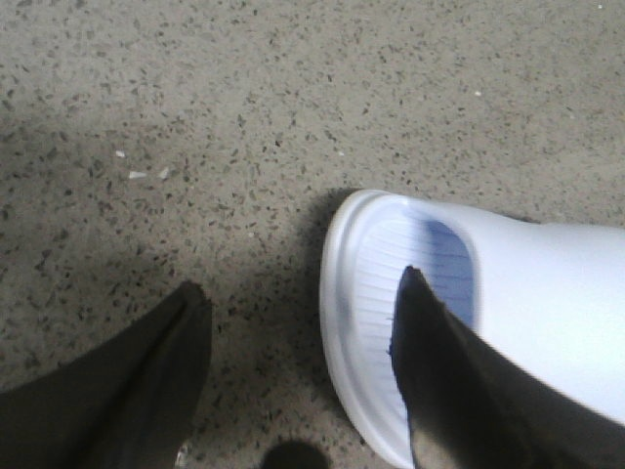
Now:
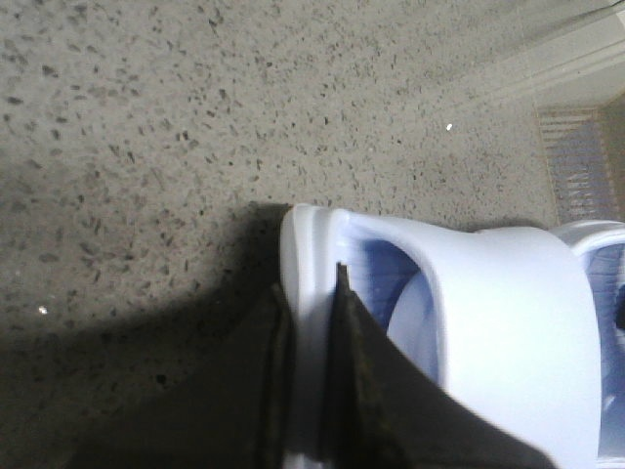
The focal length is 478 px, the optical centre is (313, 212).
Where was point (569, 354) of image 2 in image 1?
out of view
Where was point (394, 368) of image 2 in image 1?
on the gripper
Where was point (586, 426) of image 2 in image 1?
out of view
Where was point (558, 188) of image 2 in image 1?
out of view
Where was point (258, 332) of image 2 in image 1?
on the gripper
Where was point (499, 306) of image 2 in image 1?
out of view
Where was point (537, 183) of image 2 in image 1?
out of view
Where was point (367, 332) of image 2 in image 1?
on the gripper
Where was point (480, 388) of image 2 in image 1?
out of view
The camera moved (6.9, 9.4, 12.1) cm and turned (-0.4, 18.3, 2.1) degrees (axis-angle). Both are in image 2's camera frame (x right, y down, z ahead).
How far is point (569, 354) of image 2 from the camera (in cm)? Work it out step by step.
Match in image 1: out of view, so can't triangulate
Estimated depth: about 17.7 cm
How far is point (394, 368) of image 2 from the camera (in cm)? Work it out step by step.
Match in image 1: it moves with the camera, so can't triangulate
Estimated depth: about 8.3 cm
